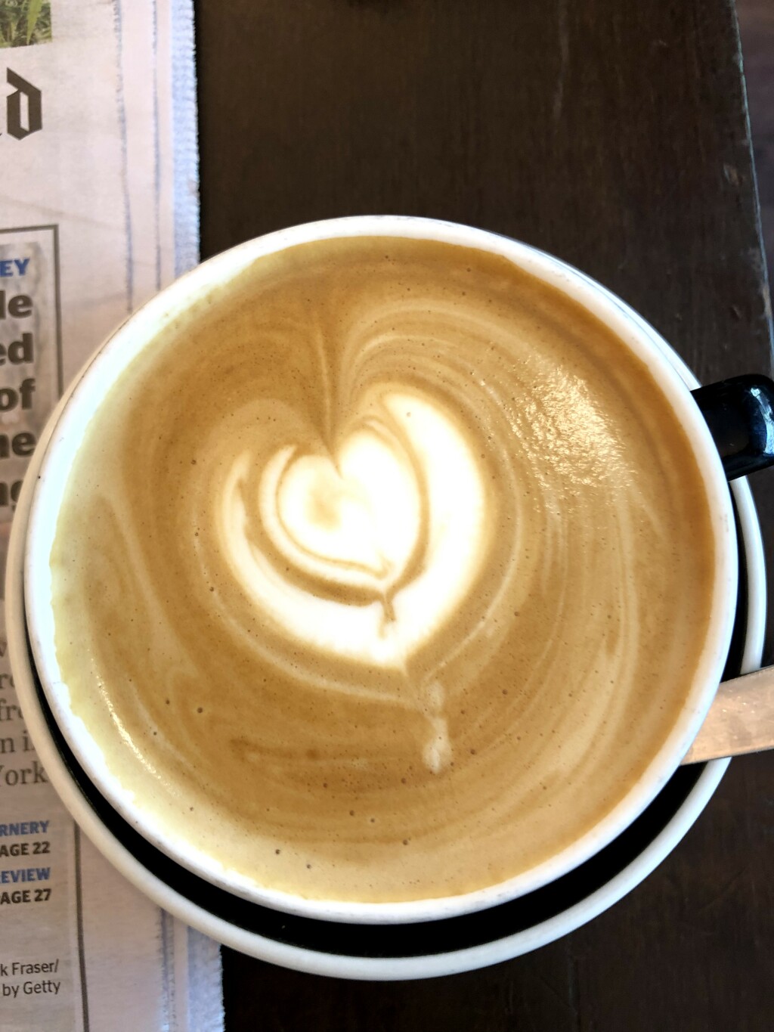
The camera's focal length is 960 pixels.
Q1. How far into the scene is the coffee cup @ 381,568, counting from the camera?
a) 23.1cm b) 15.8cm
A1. b

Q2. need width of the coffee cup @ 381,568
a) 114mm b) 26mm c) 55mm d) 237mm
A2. a

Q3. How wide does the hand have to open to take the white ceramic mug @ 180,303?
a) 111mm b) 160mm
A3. a

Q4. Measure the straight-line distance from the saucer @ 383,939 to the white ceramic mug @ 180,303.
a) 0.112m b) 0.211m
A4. a

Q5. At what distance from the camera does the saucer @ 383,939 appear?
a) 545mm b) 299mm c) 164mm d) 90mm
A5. c

